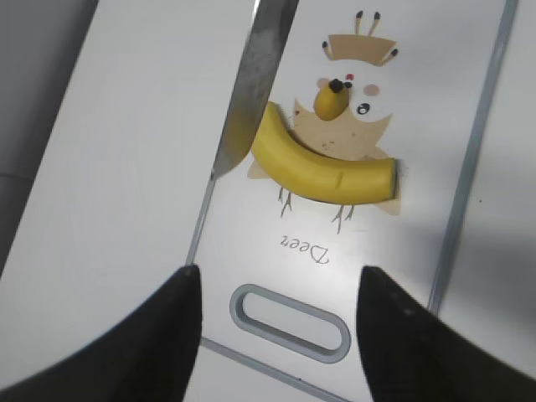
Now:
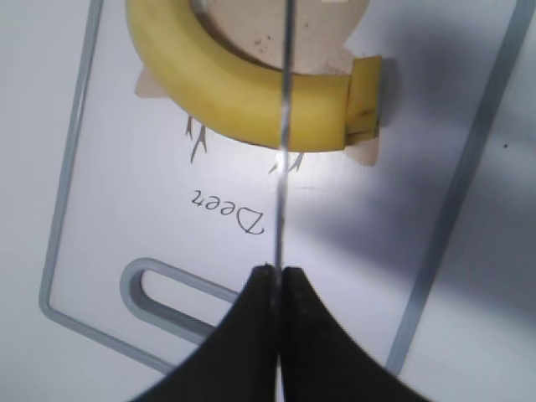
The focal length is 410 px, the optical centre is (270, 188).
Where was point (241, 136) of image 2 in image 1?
[316, 197]
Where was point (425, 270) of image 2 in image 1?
[438, 283]
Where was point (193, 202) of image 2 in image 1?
[282, 243]
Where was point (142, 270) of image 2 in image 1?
[246, 292]
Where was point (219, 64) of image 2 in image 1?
[304, 156]
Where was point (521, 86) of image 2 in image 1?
[484, 165]
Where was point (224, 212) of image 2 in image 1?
[302, 249]
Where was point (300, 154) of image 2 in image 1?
[351, 209]
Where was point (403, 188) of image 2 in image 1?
[418, 228]
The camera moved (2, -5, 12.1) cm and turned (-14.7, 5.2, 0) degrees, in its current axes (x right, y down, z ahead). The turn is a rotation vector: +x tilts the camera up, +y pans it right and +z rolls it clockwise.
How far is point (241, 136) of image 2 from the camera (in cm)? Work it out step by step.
Match in image 1: (316, 197)
Lens distortion: small
With the camera's turn undone = (316, 197) rotated by (14.7, -5.2, 0) degrees = (279, 90)
Parallax in y = 90 − 136 = -46 px
Pixels from centre = 90 − 188 = -98 px
Depth = (focal length × move down − pixels from centre × move ahead) ÷ parallax = (410 × (-5) − (-98) × 12.1) ÷ (-46) = (-2050 − (-1185.8)) ÷ (-46) = -864.2 ÷ (-46) = 18.8 cm
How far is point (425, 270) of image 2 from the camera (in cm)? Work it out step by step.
Match in image 1: (438, 283)
Lens distortion: small
With the camera's turn undone = (438, 283) rotated by (14.7, -5.2, 0) degrees = (392, 175)
Parallax in y = 175 − 270 = -95 px
Pixels from centre = 175 − 188 = -13 px
Depth = (focal length × move down − pixels from centre × move ahead) ÷ parallax = (410 × (-5) − (-13) × 12.1) ÷ (-95) = (-2050 − (-157.3)) ÷ (-95) = -1892.7 ÷ (-95) = 19.9 cm
